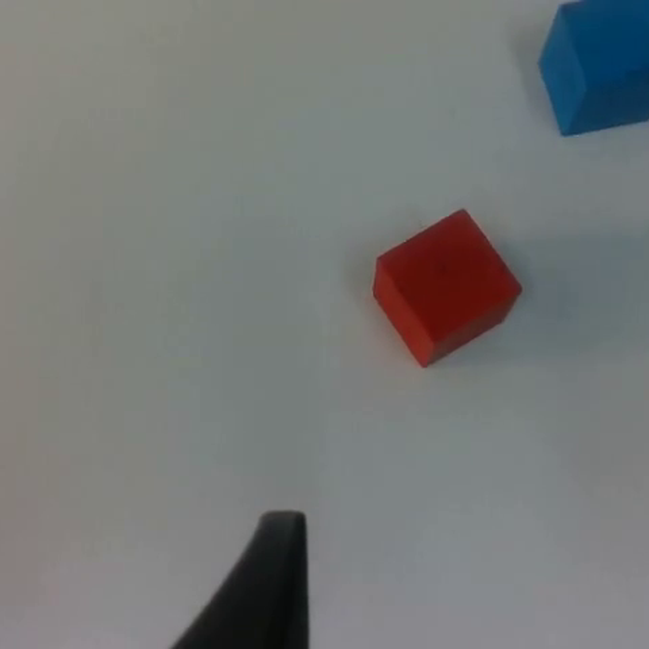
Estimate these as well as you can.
the red cube at (446, 285) aperture needed: 6.4 cm.
the red cube at (446, 285) camera depth: 38.3 cm.
distance the blue cube at (609, 64) to the red cube at (446, 285): 14.5 cm.
